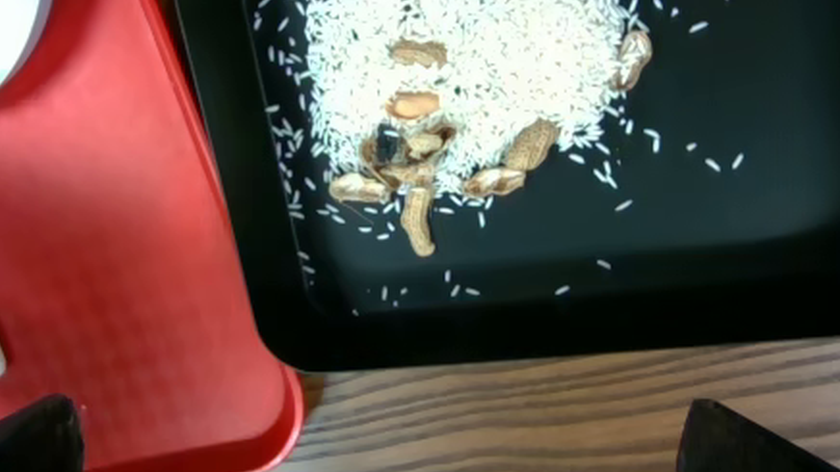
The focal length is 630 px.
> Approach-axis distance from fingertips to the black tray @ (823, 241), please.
5.7 in
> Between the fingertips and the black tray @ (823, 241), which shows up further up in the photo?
the black tray @ (823, 241)
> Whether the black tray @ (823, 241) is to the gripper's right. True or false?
true
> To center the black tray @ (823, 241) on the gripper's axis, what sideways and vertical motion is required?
6.9 in right, 1.8 in down
